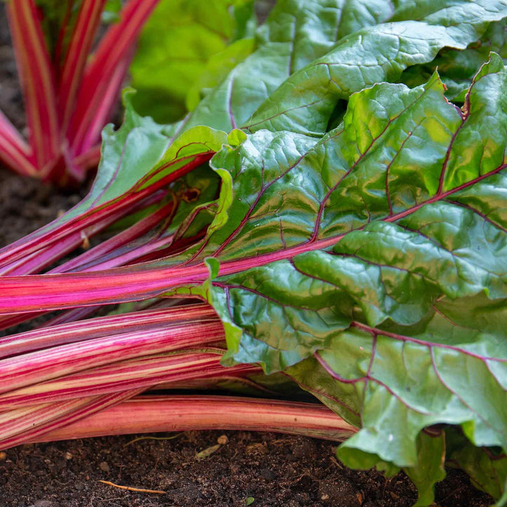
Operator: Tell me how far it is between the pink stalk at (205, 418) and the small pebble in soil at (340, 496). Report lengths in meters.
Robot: 0.086
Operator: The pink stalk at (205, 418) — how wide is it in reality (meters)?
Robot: 0.017
